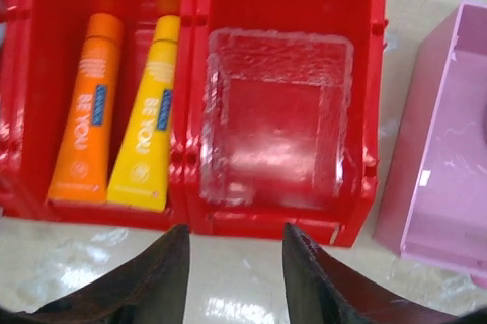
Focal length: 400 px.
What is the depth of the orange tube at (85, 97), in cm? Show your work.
Actual size ≈ 14.6 cm
Edge pixels: (76, 201), (94, 14)
Size in the image = √((94 − 76)² + (201 − 14)²) = 188 px
Distance = focal length × actual size / size in the image = 400 × 14.6 / 188 = 31.1 cm
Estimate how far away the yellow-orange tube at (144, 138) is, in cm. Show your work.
Actual size ≈ 14.6 cm
Edge pixels: (136, 206), (159, 19)
Size in the image = √((159 − 136)² + (206 − 19)²) = 188 px
Distance = focal length × actual size / size in the image = 400 × 14.6 / 188 = 31.1 cm
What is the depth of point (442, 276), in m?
0.318
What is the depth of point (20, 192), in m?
0.281
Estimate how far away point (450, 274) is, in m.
0.317
